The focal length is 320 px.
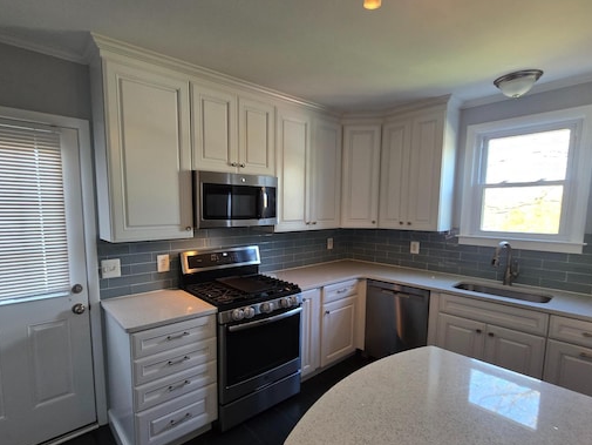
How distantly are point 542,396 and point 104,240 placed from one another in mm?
2303

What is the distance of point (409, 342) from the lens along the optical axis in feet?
8.94

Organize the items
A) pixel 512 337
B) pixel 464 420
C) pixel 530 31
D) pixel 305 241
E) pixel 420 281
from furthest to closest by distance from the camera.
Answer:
pixel 305 241 > pixel 420 281 > pixel 512 337 > pixel 530 31 > pixel 464 420

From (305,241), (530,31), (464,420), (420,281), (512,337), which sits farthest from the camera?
(305,241)

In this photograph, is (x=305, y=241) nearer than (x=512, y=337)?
No

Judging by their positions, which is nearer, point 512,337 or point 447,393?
point 447,393

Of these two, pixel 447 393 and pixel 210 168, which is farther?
pixel 210 168

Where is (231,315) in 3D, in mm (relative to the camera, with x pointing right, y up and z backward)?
(-419, -598, -1986)

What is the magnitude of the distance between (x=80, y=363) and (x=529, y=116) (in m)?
3.76

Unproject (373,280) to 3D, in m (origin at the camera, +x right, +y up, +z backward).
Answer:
(0.70, -0.54, -2.96)

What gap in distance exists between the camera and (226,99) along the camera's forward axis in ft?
7.67

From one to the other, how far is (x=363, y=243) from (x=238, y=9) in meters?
2.71

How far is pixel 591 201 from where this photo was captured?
243cm

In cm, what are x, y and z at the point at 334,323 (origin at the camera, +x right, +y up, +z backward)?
(34, -91, -282)

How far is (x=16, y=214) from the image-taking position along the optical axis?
174 centimetres

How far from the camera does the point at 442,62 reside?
217 centimetres

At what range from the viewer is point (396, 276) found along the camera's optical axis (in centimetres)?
298

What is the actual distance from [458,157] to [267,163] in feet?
5.80

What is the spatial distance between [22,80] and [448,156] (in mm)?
3121

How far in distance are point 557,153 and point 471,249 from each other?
0.95 meters

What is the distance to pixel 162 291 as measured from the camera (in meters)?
2.28

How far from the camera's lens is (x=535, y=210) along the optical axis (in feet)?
8.82

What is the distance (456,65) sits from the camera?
87.0 inches
